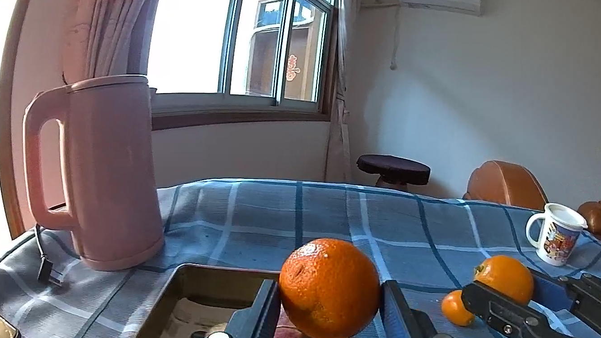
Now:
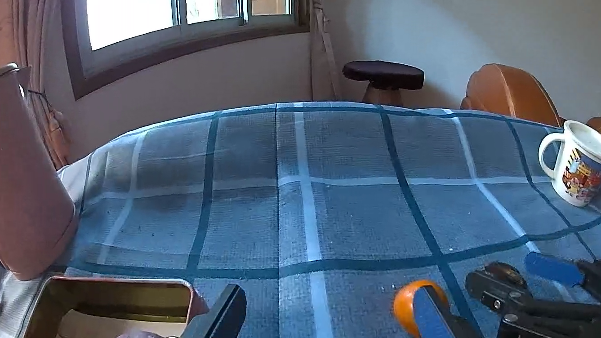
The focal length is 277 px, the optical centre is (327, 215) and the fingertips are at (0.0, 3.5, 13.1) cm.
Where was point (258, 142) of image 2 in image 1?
[332, 209]
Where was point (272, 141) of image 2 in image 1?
[344, 210]
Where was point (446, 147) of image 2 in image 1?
[460, 226]
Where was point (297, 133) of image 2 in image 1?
[362, 207]
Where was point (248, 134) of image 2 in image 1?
[324, 202]
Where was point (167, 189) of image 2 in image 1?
[260, 229]
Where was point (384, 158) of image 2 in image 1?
[420, 230]
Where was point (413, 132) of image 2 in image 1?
[438, 215]
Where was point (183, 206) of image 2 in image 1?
[276, 244]
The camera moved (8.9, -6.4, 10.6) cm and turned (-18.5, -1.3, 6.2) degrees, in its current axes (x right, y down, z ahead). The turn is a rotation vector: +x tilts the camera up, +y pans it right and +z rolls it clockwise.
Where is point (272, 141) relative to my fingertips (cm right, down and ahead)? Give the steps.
In image 1: (344, 210)
Lens distortion: small
Corrected for the turn = (344, 210) rotated by (18.5, 1.3, -6.2) degrees = (346, 114)
Shift in x = 346 - 272 = 74 px
Pixels from centre = 346 - 327 = 19 px
Depth = (focal length * move right - pixels from centre * move ahead) / shift = (277 * 8.9 - 19 * 10.6) / 74 = (2465.3 - 201.4) / 74 = 2263.9 / 74 = 30.6 cm
Right of the camera ≈ -6.3 cm
Down from the camera ≈ -8.5 cm
From the fingertips = (right, down, depth) - fingertips = (-6.3, -8.5, 30.6) - (0.0, 3.5, 13.1) = (-6.3, -12.0, 17.5) cm
Between the fingers? no
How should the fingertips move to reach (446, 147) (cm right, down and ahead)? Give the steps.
In image 1: (460, 226)
Lens distortion: too large to triangulate
Depth by eye ≈ 31.7 cm
Right of the camera ≈ 14.8 cm
Down from the camera ≈ -8.6 cm
From the fingertips = (right, down, depth) - fingertips = (14.8, -8.6, 31.7) - (0.0, 3.5, 13.1) = (14.8, -12.1, 18.6) cm
Between the fingers? no
